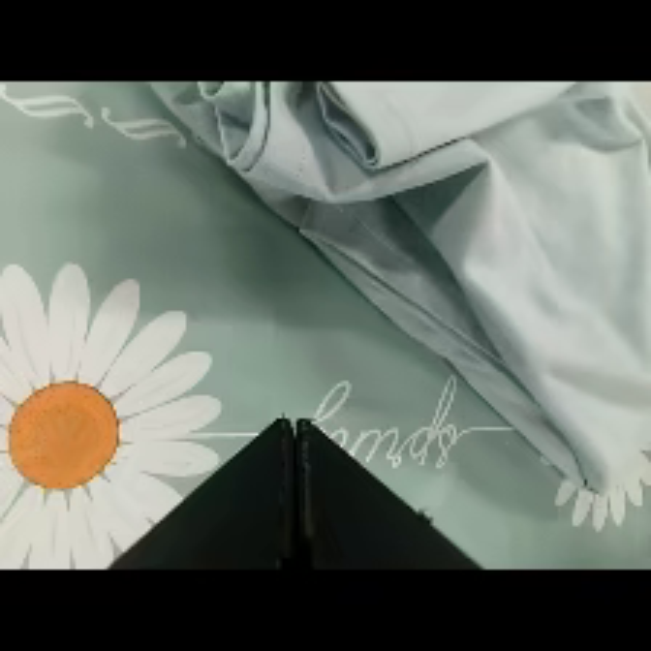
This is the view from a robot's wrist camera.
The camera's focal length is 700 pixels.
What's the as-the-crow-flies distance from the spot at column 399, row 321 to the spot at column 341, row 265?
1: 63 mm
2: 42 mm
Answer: 2: 42 mm
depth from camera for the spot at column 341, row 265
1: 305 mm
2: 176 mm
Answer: 1: 305 mm
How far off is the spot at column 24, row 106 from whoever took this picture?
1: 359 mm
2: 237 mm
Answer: 2: 237 mm
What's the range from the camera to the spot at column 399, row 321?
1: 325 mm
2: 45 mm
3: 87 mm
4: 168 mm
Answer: 1: 325 mm
